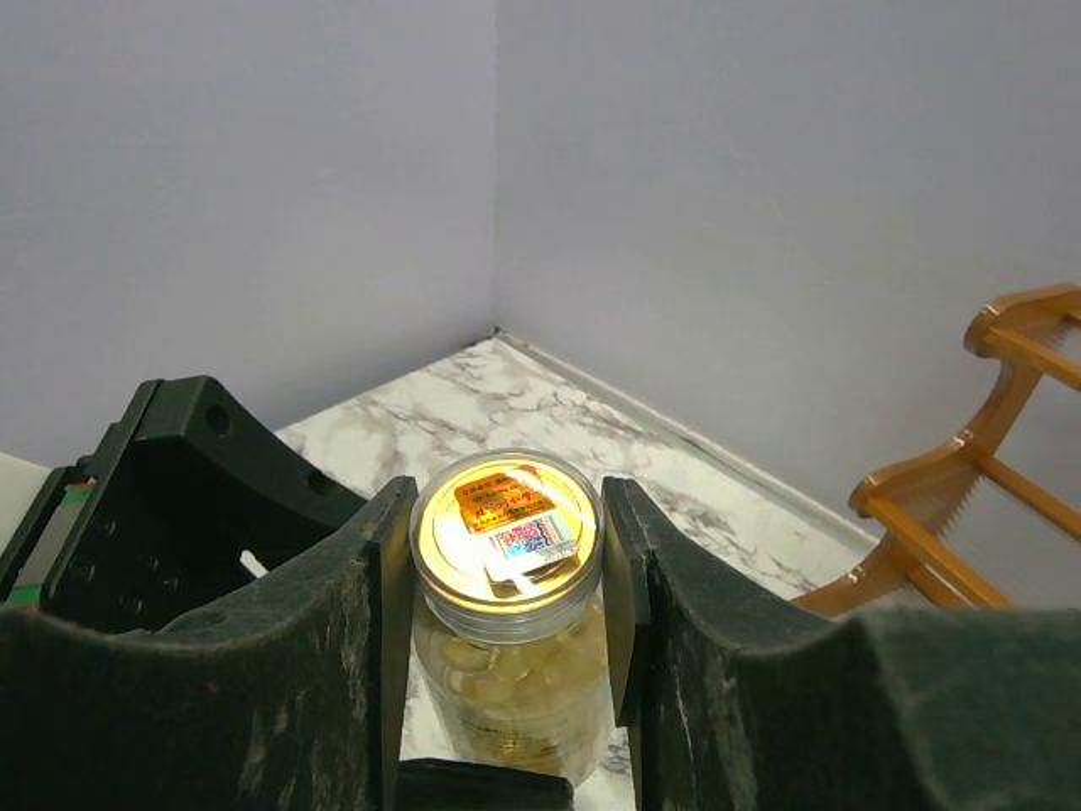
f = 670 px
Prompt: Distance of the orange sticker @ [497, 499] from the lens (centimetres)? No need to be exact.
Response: around 14 centimetres

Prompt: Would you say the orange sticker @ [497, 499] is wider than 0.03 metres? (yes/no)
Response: no

